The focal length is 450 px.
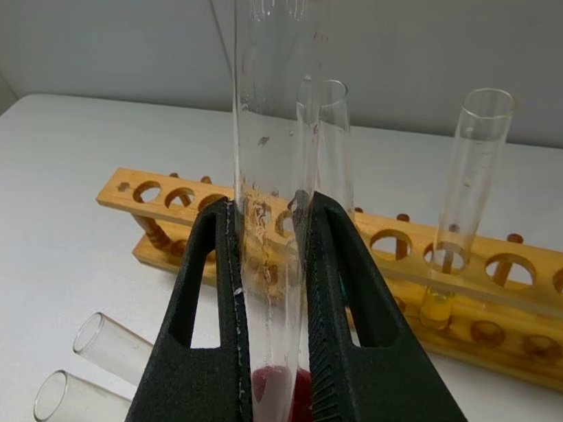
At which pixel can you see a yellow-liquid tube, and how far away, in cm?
(469, 184), 19.3 cm

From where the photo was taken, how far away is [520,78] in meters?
0.377

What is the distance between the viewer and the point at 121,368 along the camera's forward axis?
0.553 feet

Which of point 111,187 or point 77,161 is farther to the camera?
point 77,161

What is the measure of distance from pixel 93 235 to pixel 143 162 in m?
0.108

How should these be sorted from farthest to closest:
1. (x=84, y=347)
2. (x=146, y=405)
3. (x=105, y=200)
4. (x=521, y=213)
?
(x=521, y=213)
(x=105, y=200)
(x=84, y=347)
(x=146, y=405)

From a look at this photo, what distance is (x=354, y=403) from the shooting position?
0.257 ft

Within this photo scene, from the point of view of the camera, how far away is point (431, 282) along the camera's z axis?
243 mm

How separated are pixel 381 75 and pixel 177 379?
39.0 cm

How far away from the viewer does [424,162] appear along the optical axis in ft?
1.381

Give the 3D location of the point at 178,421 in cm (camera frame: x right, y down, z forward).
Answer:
(-1.8, 3.7, 7.5)

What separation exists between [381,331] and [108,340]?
4.43 inches

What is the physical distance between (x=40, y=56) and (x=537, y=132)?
1.979ft

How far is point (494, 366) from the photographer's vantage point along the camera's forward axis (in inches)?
11.09

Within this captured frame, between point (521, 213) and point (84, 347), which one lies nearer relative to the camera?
point (84, 347)

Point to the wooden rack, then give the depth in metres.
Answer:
(545,266), 0.234 metres

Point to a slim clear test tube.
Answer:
[270,114]

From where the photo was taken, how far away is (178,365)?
0.085 m

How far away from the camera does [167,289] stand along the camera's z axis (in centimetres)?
37.0

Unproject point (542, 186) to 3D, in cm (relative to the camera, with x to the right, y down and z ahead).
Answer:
(20.7, -1.9, 38.1)
